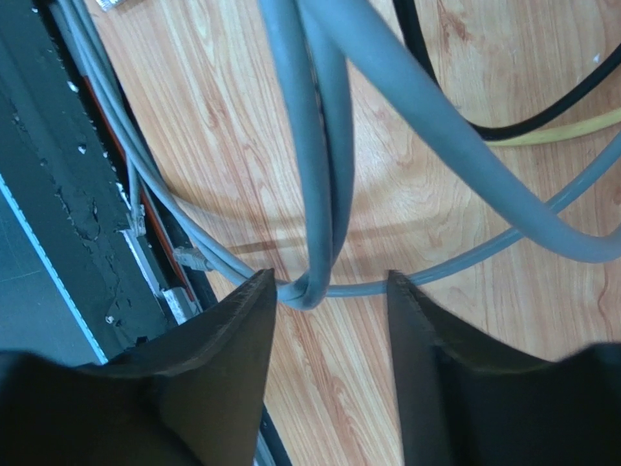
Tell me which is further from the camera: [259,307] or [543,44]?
[543,44]

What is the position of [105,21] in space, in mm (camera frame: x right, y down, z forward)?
(-125, -129, 259)

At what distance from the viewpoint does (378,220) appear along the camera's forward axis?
0.24m

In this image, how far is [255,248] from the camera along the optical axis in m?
0.28

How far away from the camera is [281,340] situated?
1.021 ft

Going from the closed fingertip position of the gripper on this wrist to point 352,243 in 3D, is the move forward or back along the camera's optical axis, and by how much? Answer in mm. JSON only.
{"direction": "forward", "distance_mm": 105}

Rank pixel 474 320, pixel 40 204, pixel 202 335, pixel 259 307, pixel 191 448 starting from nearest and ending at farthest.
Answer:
1. pixel 191 448
2. pixel 202 335
3. pixel 259 307
4. pixel 474 320
5. pixel 40 204

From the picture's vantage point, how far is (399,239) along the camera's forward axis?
24.1 cm

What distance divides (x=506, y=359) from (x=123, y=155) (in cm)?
29.3

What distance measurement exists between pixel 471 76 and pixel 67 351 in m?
0.43

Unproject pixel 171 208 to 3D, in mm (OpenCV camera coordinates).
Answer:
(-94, -16, 286)

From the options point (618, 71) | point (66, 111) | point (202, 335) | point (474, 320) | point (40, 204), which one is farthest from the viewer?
point (40, 204)

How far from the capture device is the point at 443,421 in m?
0.07

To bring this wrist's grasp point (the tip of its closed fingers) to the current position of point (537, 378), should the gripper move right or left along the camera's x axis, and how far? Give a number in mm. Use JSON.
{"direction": "right", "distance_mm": 17}

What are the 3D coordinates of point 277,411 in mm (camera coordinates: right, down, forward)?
(-27, 147, 346)

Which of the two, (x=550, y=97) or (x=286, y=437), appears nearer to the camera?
(x=550, y=97)

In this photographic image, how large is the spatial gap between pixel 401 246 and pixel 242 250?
0.11m

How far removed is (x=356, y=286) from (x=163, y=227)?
15.0cm

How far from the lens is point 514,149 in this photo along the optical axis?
7.80 inches

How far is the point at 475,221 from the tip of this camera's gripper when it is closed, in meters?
0.11

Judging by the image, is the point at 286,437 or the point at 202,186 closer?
the point at 202,186

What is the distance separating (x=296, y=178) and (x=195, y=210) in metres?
0.08

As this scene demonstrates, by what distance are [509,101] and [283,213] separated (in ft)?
0.47

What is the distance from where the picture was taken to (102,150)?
0.30 metres

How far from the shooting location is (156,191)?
0.29m

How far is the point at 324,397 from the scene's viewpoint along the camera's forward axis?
0.32m

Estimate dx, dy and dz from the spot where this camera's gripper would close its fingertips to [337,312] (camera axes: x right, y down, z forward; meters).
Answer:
(0.012, 0.037, 0.131)
